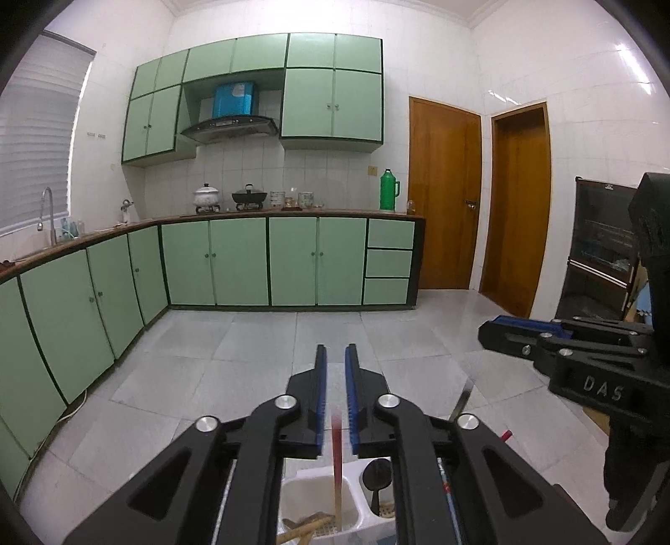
Which object, the white utensil holder at (318,503) or pixel (441,176), has more distance to the camera? Answer: pixel (441,176)
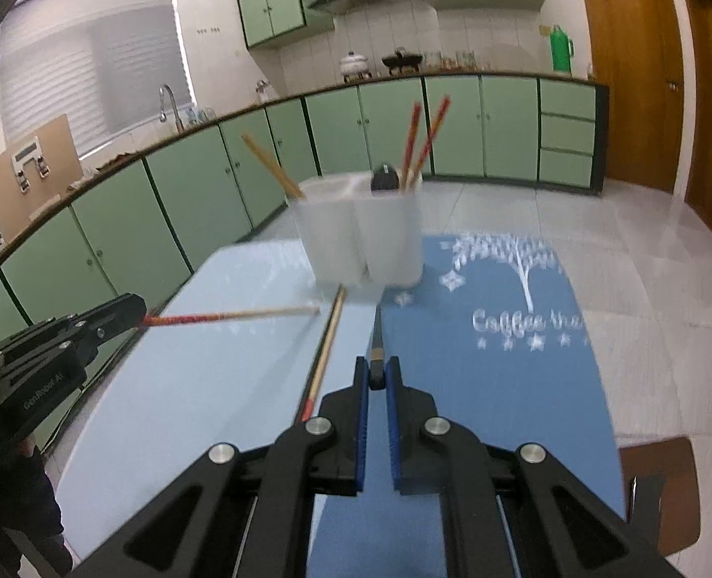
Which object, the darker blue mat at (476,364) or the tan chopstick at (327,344), has more distance to the camera? Answer: tan chopstick
